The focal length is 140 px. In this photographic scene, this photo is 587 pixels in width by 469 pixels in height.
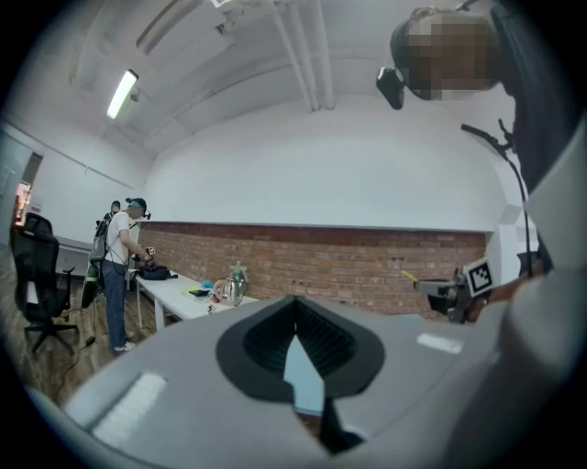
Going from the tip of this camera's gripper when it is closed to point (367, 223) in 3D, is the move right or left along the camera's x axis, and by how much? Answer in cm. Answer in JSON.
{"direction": "right", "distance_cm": 49.0}

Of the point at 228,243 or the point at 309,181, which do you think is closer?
the point at 309,181

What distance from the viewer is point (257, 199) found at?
3.724ft

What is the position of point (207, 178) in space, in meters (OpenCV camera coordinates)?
(-0.976, -0.604, 1.383)

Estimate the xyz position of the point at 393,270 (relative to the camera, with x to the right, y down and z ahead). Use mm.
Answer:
(734, 294, 878)

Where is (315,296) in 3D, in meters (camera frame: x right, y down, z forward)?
(0.170, 0.494, 0.985)

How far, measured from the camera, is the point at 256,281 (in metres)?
1.127

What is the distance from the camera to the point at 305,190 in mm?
1033

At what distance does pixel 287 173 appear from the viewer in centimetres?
110.8

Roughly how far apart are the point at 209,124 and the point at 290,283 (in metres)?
2.524

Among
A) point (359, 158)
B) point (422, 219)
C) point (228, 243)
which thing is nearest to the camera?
point (422, 219)

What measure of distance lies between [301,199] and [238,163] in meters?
0.809

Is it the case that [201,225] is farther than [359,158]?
Yes

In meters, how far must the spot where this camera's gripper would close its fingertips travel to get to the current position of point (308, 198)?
0.959

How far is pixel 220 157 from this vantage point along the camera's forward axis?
140.2 centimetres

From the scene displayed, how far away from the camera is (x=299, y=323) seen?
0.099 meters

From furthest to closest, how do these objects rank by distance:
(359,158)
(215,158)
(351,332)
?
(215,158)
(359,158)
(351,332)

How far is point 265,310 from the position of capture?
0.272 ft

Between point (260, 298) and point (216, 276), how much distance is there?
0.513 m

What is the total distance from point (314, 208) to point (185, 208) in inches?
58.59

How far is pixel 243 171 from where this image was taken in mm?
1246

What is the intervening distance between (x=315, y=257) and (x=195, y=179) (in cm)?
166.7

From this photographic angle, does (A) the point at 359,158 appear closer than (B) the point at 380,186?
No

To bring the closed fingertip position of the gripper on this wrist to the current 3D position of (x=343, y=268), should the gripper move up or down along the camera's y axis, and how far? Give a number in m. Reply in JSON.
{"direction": "down", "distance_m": 0.228}

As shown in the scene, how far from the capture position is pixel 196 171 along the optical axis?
147.9 centimetres

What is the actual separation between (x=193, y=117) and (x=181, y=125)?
33.8 cm

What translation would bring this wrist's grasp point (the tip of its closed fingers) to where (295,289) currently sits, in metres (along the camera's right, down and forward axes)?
(0.010, 0.406, 0.922)
